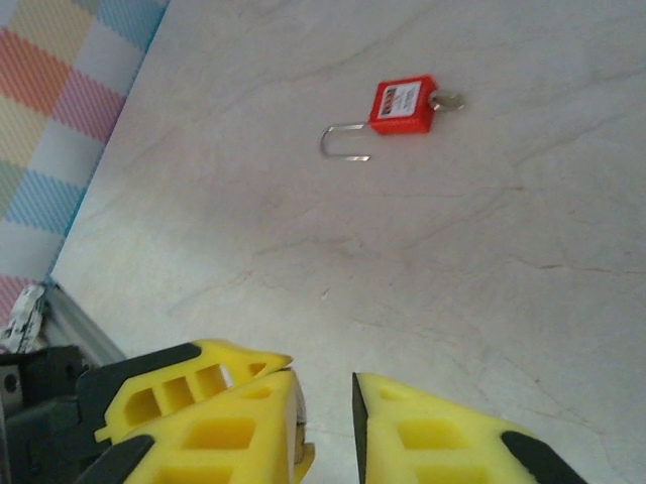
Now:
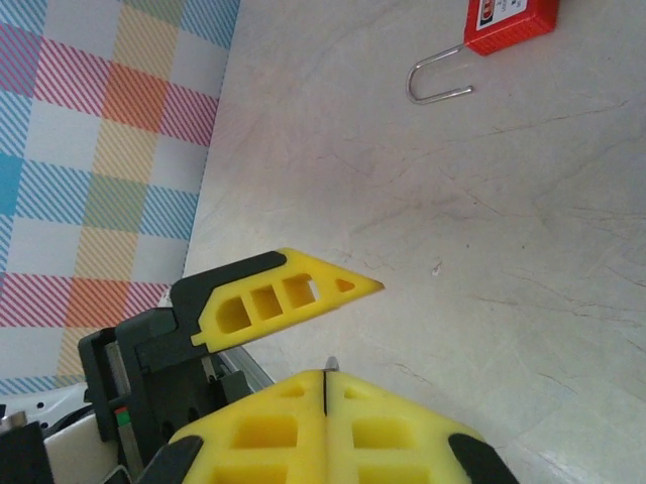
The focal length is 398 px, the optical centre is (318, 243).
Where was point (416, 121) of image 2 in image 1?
[322, 171]
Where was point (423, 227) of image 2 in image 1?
[318, 258]
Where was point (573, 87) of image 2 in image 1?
[436, 176]
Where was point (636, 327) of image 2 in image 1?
[454, 346]
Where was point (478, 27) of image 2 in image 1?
[380, 115]
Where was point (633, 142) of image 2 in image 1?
[466, 222]
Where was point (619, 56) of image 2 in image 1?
[463, 164]
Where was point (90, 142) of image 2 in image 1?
out of view
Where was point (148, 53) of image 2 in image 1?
[54, 33]
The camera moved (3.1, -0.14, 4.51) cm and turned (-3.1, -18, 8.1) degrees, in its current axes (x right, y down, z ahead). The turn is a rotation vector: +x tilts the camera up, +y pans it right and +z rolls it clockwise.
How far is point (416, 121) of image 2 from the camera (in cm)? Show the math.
Match in image 1: (322, 171)
Lens distortion: small
Without the rotation = (322, 171) rotated by (3.1, 18, -8.1) degrees = (439, 135)
Parallax in x = 439 - 416 = 23 px
Pixels from centre = 439 - 318 = 121 px
Depth = (focal length * move right - pixels from centre * move ahead) / parallax = (398 * 3.1 - 121 * 4.51) / 23 = (1233.8 - 545.71) / 23 = 688.09 / 23 = 29.9 cm
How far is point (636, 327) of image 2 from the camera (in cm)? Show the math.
Match in image 1: (454, 346)
Lens distortion: small
Without the rotation = (454, 346) rotated by (3.1, 18, -8.1) degrees = (628, 307)
Parallax in y = 307 - 327 = -20 px
Pixels from centre = 307 - 243 = 64 px
Depth = (focal length * move down - pixels from centre * move ahead) / parallax = (398 * (-0.14) - 64 * 4.51) / (-20) = (-55.72 - 288.64) / (-20) = -344.36 / (-20) = 17.2 cm
